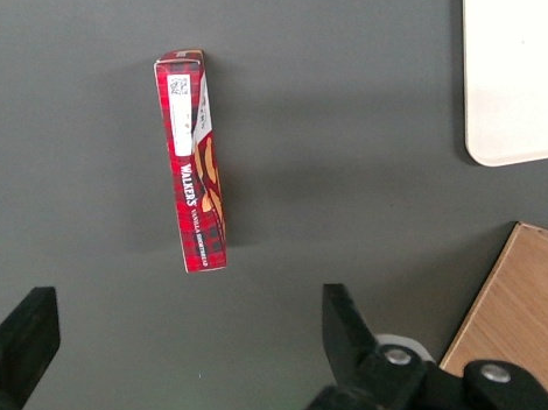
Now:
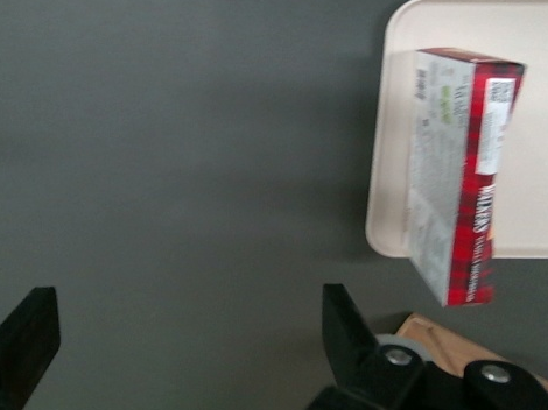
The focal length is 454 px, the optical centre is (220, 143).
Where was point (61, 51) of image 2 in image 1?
[173, 30]
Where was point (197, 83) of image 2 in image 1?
[298, 36]
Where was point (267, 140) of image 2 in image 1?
[366, 78]
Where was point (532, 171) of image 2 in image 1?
out of view
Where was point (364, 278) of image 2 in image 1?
[470, 193]
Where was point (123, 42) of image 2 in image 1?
[227, 11]
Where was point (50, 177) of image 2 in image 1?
hidden
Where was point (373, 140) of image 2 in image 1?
[462, 60]
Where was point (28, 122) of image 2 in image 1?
[150, 100]
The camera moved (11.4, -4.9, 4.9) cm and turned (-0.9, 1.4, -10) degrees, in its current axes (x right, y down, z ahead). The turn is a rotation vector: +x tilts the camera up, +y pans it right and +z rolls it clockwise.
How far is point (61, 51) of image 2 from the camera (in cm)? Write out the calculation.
In image 1: (173, 30)
Lens distortion: small
Corrected for the turn = (173, 30) rotated by (0.9, -1.4, 10) degrees = (183, 15)
Parallax in x = 183 - 61 = 122 px
Pixels from centre = 183 - 220 = -37 px
Depth = (focal length * move right - pixels from centre * move ahead) / parallax = (454 * 11.4 - (-37) * 4.9) / 122 = (5175.6 - (-181.3)) / 122 = 5356.9 / 122 = 43.9 cm
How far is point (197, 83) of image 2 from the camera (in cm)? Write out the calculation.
In image 1: (298, 36)
Lens distortion: small
Corrected for the turn = (298, 36) rotated by (0.9, -1.4, 10) degrees = (305, 43)
Parallax in x = 305 - 197 = 108 px
Pixels from centre = 305 - 220 = 85 px
Depth = (focal length * move right - pixels from centre * move ahead) / parallax = (454 * 11.4 - 85 * 4.9) / 108 = (5175.6 - 416.5) / 108 = 4759.1 / 108 = 44.1 cm
